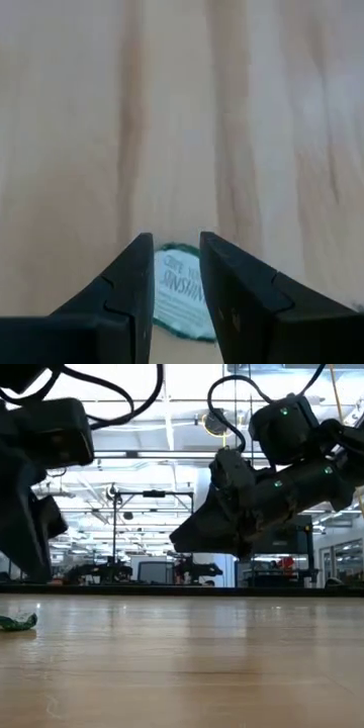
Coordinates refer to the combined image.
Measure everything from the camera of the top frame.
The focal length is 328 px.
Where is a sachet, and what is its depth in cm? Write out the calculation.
Pixel: (179, 291)
Endpoints: (169, 249), (186, 337)
Size in pixels = sqrt((186 - 169)^2 + (337 - 249)^2) = 90 px
Actual size ≈ 3.5 cm
Depth = focal length * actual size / size in pixels = 328 * 3.5 / 90 = 12.8 cm
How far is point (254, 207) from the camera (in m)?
0.153
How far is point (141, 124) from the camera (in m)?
0.148
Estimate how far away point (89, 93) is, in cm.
14.4
